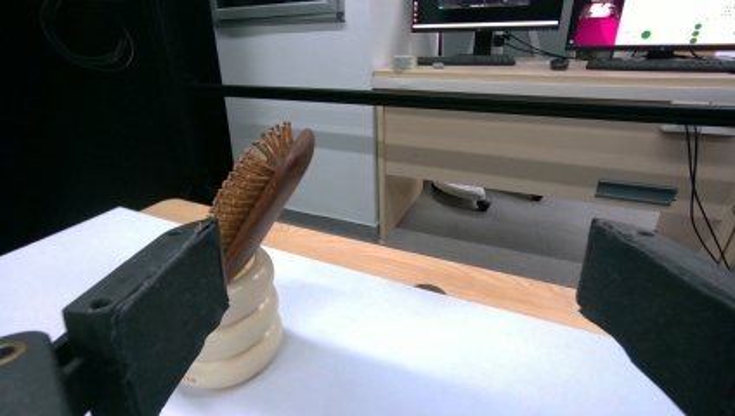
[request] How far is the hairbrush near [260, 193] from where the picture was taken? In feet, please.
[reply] 0.8ft.
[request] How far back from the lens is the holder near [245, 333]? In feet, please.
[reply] 1.0ft.
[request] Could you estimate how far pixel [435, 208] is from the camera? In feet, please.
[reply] 6.5ft.
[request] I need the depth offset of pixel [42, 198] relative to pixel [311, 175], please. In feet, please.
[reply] -1.5ft.
